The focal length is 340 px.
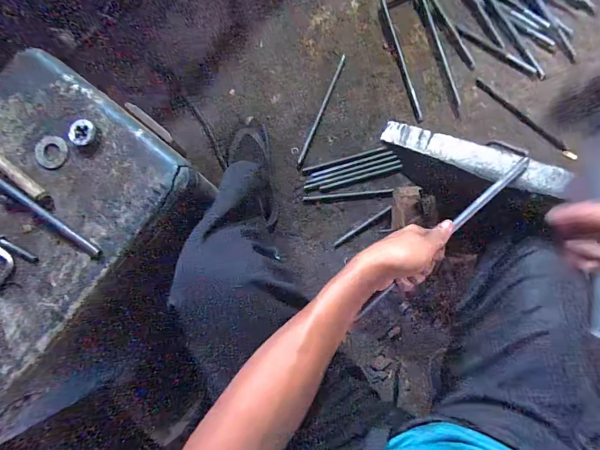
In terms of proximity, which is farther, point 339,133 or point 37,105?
point 339,133

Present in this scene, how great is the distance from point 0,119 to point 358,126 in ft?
2.16

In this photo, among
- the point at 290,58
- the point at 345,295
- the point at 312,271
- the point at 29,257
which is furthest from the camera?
the point at 290,58

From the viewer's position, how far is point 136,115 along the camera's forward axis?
0.54 metres

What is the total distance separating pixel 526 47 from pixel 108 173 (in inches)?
37.93

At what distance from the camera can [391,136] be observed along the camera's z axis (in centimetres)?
49.5

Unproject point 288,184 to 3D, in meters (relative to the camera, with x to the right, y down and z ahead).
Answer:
(-0.023, -0.093, 0.804)

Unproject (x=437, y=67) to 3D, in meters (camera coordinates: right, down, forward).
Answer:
(0.339, -0.383, 0.828)

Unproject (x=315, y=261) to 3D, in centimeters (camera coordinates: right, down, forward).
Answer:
(3.9, 8.3, 78.0)

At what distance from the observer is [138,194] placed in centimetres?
44.7

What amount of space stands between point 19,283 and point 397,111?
30.82 inches

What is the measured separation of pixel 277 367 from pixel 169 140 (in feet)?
1.26

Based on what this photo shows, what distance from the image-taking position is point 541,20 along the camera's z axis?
832mm

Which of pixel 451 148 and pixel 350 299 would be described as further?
pixel 451 148

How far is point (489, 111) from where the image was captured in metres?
0.81

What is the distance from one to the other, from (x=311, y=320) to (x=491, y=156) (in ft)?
1.09

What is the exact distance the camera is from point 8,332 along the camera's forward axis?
1.431 ft

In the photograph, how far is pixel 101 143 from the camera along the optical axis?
0.46 meters

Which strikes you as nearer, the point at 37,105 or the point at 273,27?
the point at 37,105

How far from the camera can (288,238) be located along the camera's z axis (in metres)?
0.77

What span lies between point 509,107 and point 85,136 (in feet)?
2.89

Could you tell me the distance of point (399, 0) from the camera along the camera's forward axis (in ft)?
2.83

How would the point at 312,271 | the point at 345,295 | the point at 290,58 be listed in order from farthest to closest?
the point at 290,58 > the point at 312,271 > the point at 345,295
